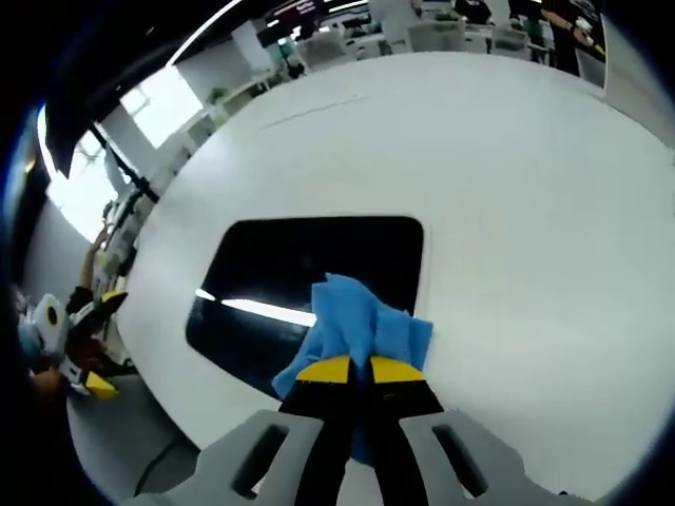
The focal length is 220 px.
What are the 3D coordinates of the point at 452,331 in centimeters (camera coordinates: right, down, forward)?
(6.6, 4.7, 12.6)

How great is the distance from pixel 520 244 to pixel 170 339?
38.5 centimetres

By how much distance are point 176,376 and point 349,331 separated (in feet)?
0.752

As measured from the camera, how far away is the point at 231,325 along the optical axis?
17.6 cm

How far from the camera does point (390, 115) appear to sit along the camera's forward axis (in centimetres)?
28.7

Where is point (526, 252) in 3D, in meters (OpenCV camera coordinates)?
(0.135, -0.004, 0.131)

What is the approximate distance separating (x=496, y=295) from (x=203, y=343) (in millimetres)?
259

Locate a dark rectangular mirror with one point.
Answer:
(301, 285)

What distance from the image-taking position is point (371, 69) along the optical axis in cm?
51.9

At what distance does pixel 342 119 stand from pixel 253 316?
1.087 feet

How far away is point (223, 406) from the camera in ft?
0.462

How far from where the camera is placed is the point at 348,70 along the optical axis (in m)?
0.591

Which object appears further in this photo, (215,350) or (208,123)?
(208,123)

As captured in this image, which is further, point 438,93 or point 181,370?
point 438,93

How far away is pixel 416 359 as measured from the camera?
0.112 metres

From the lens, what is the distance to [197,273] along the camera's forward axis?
24.0 centimetres

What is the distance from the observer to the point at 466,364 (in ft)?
0.368

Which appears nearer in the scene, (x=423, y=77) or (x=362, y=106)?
(x=362, y=106)

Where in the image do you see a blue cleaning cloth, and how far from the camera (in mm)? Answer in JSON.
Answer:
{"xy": [353, 322], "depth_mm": 117}
